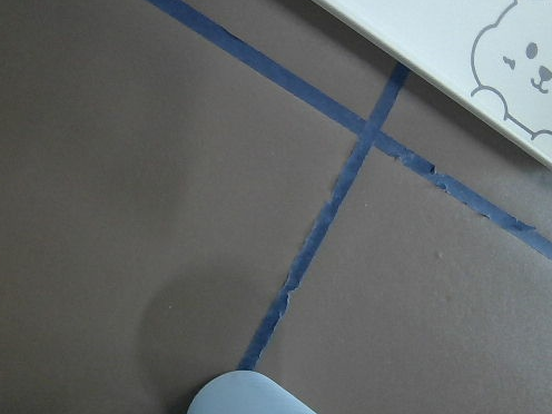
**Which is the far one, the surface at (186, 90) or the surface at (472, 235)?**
the surface at (472, 235)

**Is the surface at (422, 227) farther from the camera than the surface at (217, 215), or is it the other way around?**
the surface at (422, 227)

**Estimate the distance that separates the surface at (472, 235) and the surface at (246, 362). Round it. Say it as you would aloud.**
sixteen centimetres

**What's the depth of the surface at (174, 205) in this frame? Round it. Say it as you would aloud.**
twenty-seven centimetres

